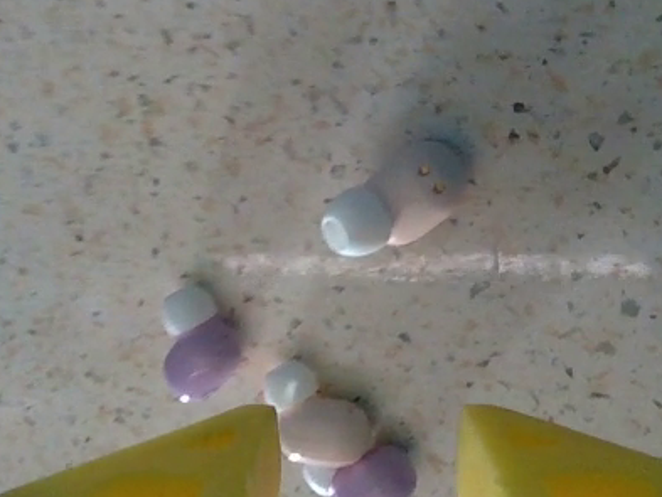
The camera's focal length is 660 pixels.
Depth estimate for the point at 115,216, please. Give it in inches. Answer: 6.3 in
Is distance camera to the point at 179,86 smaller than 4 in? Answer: nope
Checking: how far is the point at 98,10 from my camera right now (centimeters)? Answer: 13.5 cm
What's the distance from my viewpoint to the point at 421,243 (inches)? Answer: 5.2 in
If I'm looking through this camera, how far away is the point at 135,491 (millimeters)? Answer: 74 mm
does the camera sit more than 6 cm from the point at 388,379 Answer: yep
